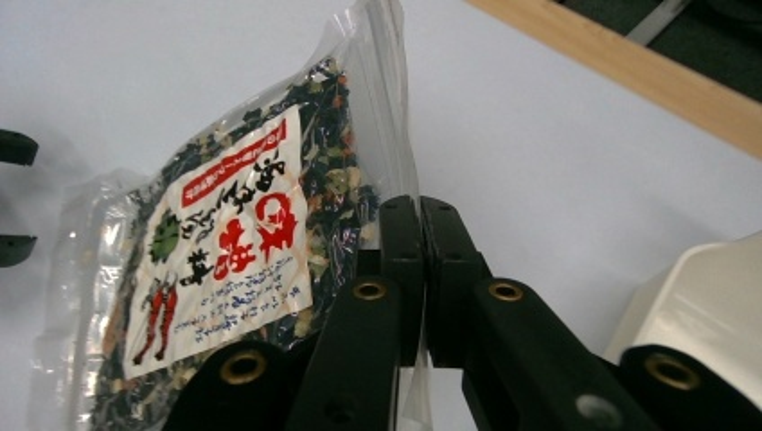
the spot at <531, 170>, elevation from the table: 0.000 m
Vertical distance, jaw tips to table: 0.131 m
